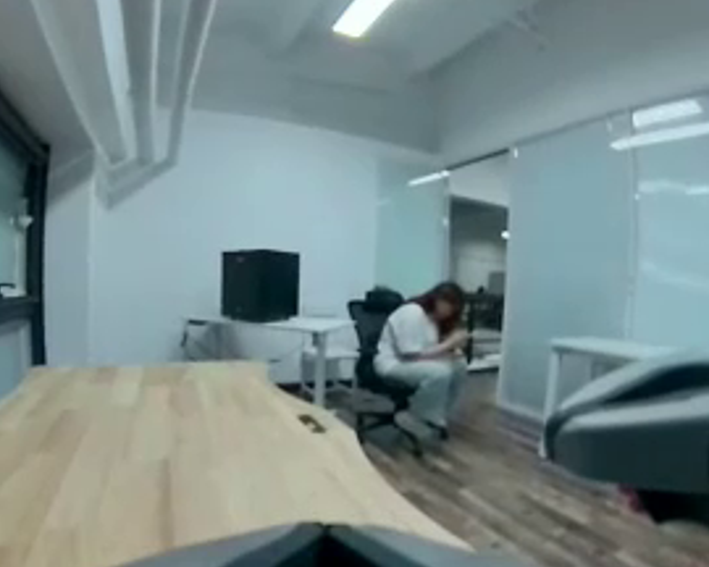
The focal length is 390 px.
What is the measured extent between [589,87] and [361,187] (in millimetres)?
2228

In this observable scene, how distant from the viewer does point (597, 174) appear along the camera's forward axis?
282.3 centimetres

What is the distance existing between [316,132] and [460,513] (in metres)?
3.450

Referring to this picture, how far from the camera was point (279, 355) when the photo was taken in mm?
3316

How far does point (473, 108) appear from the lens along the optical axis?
159.28 inches

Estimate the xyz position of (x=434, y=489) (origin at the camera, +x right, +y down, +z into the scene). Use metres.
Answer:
(0.447, 1.093, 1.935)

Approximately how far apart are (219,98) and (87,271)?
2151 millimetres

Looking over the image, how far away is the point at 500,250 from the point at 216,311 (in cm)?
289.0

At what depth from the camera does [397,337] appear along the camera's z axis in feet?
8.233

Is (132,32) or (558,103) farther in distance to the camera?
(558,103)

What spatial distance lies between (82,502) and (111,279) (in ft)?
9.647

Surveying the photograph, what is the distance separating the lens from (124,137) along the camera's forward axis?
2.399m

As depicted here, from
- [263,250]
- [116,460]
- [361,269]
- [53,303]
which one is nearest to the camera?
[116,460]

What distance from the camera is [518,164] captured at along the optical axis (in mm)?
3525

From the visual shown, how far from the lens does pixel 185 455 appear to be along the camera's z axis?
0.567m

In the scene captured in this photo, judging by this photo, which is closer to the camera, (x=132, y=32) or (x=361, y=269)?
(x=132, y=32)

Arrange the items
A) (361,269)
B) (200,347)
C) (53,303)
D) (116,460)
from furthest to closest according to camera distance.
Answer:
(361,269), (200,347), (53,303), (116,460)

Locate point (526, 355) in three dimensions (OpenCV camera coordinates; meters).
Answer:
(1.496, 0.600, 3.279)

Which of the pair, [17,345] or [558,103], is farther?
[558,103]

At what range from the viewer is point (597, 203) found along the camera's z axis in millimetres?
2817

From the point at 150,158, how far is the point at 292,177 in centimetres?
127.3

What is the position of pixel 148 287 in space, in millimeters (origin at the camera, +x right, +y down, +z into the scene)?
(-1662, 4, 2960)

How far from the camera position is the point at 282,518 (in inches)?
16.36
